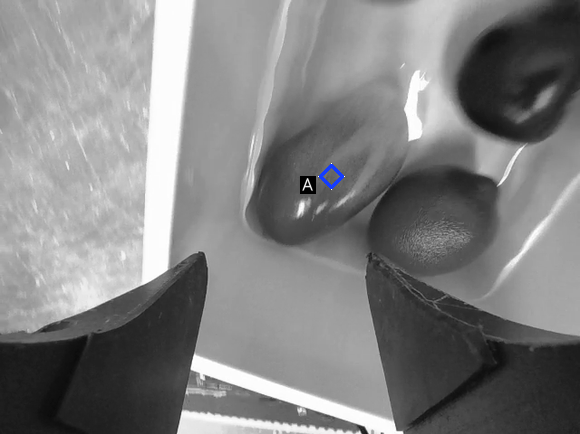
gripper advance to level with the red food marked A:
65 millimetres
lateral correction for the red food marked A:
26 millimetres to the right
